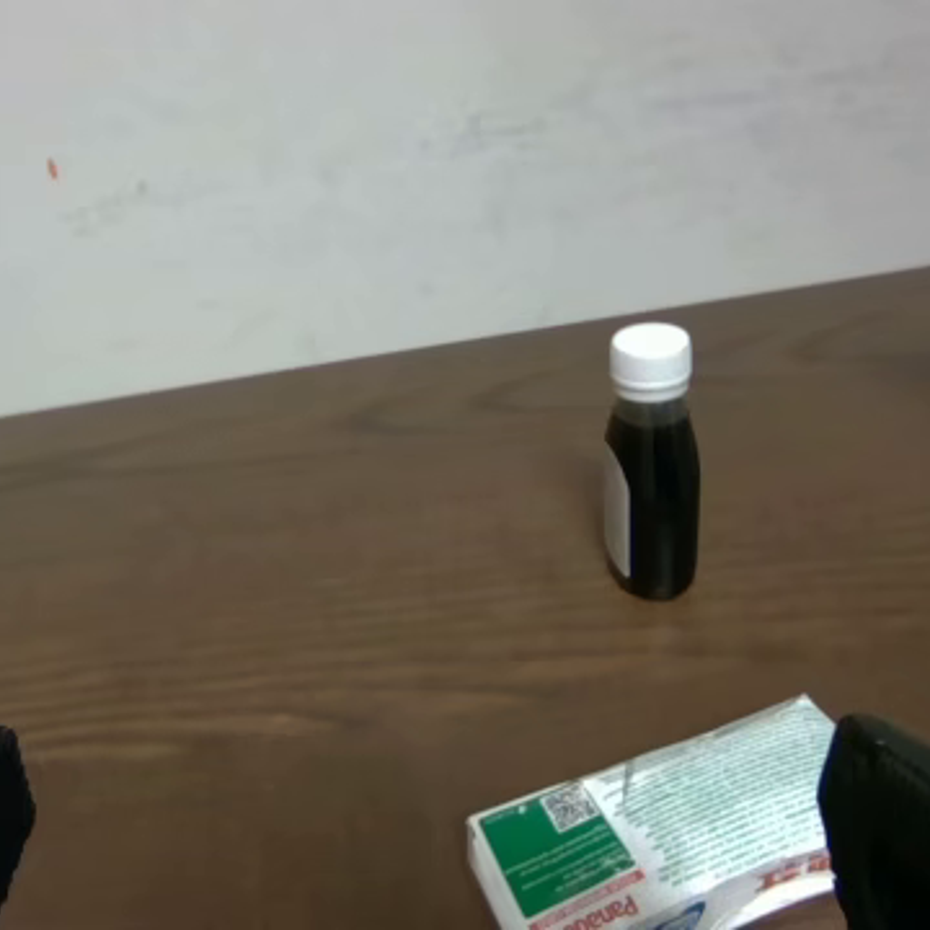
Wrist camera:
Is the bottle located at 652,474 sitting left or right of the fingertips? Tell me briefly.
Confirmed: right.
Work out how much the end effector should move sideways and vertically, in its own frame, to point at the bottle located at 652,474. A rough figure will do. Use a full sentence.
The gripper should go 10 cm to the right and 7 cm down.
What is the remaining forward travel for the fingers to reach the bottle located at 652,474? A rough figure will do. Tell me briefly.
That'd be 22 cm.
